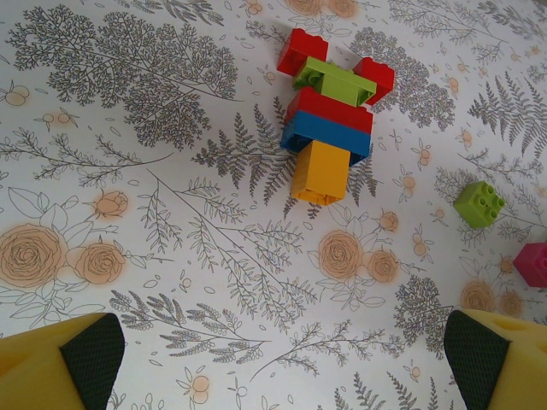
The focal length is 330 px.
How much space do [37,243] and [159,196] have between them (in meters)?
0.080

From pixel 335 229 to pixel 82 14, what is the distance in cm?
25.1

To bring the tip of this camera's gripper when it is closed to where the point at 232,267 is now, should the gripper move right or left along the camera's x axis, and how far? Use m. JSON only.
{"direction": "left", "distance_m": 0.034}

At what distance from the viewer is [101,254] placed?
0.218m

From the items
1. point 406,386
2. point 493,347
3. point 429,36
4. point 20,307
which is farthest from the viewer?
point 429,36

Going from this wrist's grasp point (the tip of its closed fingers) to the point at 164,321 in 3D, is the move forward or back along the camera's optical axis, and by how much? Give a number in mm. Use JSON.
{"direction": "forward", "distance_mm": 128}

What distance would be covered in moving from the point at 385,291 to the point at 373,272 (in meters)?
0.019

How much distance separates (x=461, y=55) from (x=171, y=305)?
0.384m

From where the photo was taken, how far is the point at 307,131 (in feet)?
0.804

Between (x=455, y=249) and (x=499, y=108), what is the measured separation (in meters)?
0.177

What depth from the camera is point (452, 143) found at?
0.332m

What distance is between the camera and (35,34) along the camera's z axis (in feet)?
0.753

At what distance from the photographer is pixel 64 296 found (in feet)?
0.679

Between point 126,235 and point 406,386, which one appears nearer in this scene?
point 126,235

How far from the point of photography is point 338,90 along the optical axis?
26.0 centimetres

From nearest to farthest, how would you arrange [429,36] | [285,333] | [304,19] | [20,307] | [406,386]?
[20,307] → [285,333] → [406,386] → [304,19] → [429,36]

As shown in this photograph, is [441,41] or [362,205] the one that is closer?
[362,205]

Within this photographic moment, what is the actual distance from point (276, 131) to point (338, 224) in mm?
92

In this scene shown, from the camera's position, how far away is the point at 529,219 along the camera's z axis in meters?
0.347

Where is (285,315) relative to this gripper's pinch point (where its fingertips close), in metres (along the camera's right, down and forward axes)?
(0.005, 0.048, 0.154)

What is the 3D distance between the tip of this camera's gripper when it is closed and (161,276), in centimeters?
15.6

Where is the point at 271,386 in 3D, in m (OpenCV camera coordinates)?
(-0.004, 0.129, 0.236)

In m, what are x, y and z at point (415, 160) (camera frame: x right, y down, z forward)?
(0.132, -0.043, 0.313)

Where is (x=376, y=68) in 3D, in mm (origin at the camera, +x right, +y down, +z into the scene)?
(84, -115, 278)

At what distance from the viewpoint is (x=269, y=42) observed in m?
0.287

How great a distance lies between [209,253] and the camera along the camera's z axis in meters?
0.239
